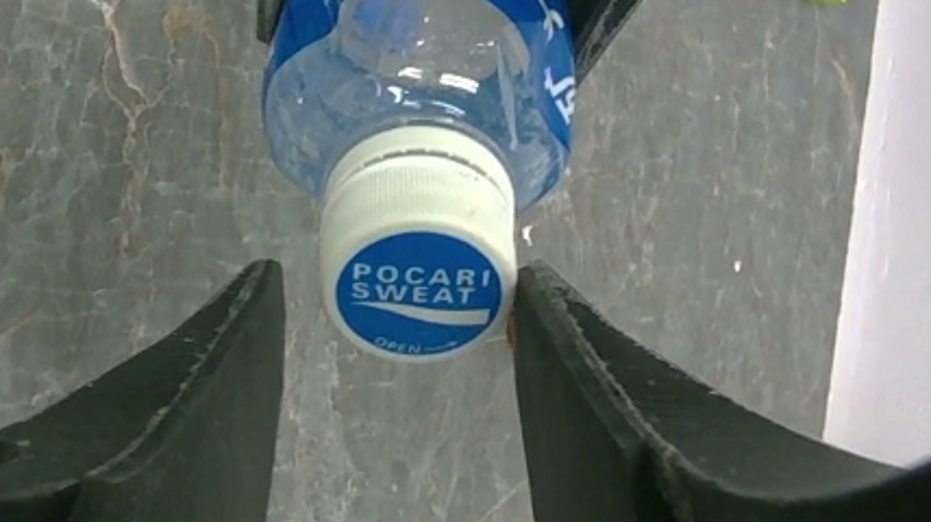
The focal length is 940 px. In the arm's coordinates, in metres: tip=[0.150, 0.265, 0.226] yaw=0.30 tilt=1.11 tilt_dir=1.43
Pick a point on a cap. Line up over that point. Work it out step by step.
Cap: at (420, 183)
Where the gripper would land: (396, 276)
Gap right in the image: about -0.007 m, ignoring height (the point only appears right of the landing spot because of the viewpoint)
Gap up in the image: about 0.015 m
Image right, in the arm's axes = (cos(yaw), sin(yaw)) = (cos(0.30), sin(0.30)) = (0.955, 0.296)
Image up, in the arm's axes = (-sin(yaw), cos(yaw)) = (-0.296, 0.955)
Move = gap right * image right + gap up * image up = -0.007 * (0.955, 0.296) + 0.015 * (-0.296, 0.955) = (-0.011, 0.012) m
Target = tip + move = (0.150, 0.265) + (-0.011, 0.012) = (0.139, 0.277) m
Length of the move = sqrt((-0.011)^2 + 0.012^2) = 0.016 m
Lined up already (within 0.02 m)? 0.016 < 0.02, so yes
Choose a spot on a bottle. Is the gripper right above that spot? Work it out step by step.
Bottle: at (420, 79)
Where the gripper would land: (396, 276)
Gap right in the image: about 0.007 m
Gap up in the image: about 0.033 m
Image right, in the arm's axes = (cos(yaw), sin(yaw)) = (cos(0.30), sin(0.30)) = (0.955, 0.296)
Image up, in the arm's axes = (-sin(yaw), cos(yaw)) = (-0.296, 0.955)
Move = gap right * image right + gap up * image up = 0.007 * (0.955, 0.296) + 0.033 * (-0.296, 0.955) = (-0.003, 0.034) m
Target = tip + move = (0.150, 0.265) + (-0.003, 0.034) = (0.147, 0.299) m
Length of the move = sqrt((-0.003)^2 + 0.034^2) = 0.034 m
Lined up (within 0.02 m)? 0.034 >= 0.02, so no
